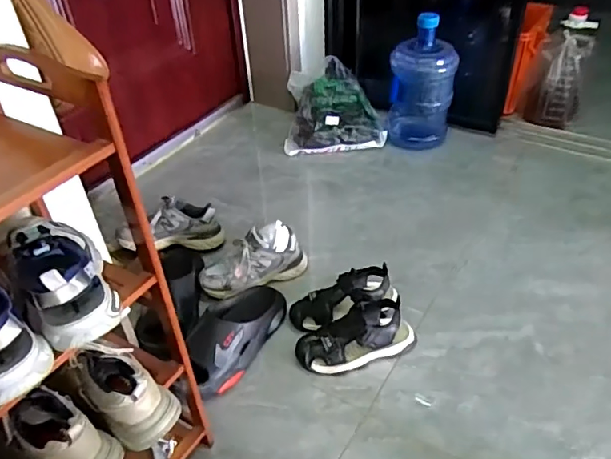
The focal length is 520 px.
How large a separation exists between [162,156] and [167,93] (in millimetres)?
193

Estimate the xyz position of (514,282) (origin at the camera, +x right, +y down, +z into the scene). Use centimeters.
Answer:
(46.2, 11.7, 114.5)

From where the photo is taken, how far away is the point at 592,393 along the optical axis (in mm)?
934

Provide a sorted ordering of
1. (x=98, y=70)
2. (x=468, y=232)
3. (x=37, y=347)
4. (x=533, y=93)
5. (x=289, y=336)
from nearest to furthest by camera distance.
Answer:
(x=37, y=347)
(x=98, y=70)
(x=289, y=336)
(x=468, y=232)
(x=533, y=93)

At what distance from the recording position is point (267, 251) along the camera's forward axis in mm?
1133

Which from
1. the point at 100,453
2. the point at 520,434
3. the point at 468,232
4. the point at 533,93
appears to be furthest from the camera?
the point at 533,93

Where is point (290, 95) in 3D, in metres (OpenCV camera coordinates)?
(-0.052, -0.451, 1.784)

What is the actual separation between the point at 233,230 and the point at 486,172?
0.753 metres

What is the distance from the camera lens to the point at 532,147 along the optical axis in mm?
1626

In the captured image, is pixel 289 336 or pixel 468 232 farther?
pixel 468 232

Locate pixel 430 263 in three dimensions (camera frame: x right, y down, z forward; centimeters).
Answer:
(30.7, 8.3, 127.7)

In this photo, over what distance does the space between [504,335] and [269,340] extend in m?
0.473

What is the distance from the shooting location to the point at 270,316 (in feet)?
3.446

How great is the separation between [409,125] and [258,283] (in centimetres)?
74.0

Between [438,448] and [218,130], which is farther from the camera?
[218,130]

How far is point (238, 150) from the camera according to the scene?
161.6 cm

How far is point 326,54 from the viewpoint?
1714mm

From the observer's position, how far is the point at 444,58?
145.6cm

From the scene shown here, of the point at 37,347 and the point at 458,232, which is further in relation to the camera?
the point at 458,232

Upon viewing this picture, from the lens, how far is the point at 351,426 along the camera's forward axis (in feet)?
2.965

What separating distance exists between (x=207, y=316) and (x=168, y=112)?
2.828ft

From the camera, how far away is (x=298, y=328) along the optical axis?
105.3 centimetres

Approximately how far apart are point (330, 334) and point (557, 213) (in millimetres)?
800
